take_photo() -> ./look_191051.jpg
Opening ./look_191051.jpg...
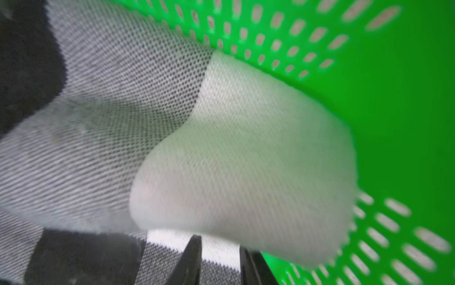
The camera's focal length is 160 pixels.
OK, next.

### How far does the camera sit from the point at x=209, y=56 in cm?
I'd estimate 9.6 centimetres.

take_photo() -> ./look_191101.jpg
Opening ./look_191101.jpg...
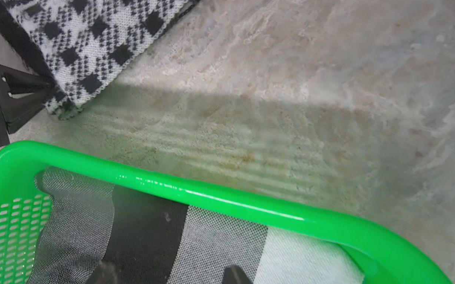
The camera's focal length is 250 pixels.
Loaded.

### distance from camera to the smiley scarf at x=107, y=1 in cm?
About 26.9 centimetres.

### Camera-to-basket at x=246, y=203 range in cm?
Estimated at 17.4 centimetres.

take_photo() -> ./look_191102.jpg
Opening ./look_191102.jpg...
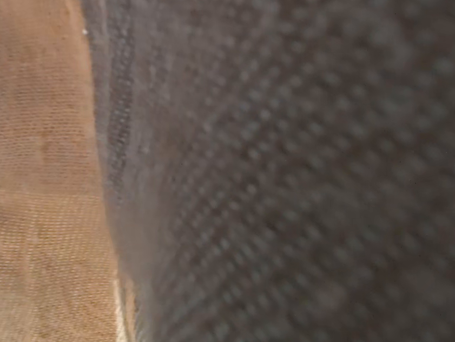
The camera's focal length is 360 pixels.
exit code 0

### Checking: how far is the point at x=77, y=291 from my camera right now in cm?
15.3 centimetres.

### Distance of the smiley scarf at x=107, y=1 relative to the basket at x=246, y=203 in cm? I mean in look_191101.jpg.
Roughly 26.6 centimetres in a straight line.

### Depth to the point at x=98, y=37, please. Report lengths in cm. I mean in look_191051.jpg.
Depth: 8.1 centimetres.

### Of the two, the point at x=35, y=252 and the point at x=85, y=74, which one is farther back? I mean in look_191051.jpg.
That's the point at x=35, y=252.

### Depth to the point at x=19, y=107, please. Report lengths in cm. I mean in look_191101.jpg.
Roughly 23.3 centimetres from the viewpoint.

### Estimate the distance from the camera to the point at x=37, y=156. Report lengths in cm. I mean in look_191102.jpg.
Estimated at 14.0 centimetres.

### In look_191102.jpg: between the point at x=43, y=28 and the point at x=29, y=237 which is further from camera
The point at x=29, y=237 is more distant.

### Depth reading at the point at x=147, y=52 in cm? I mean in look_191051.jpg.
Somewhere near 8.8 centimetres.

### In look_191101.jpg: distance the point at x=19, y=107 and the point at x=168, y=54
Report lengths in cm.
Approximately 17.8 centimetres.

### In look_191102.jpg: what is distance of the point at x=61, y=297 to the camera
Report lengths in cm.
Maybe 15.5 centimetres.

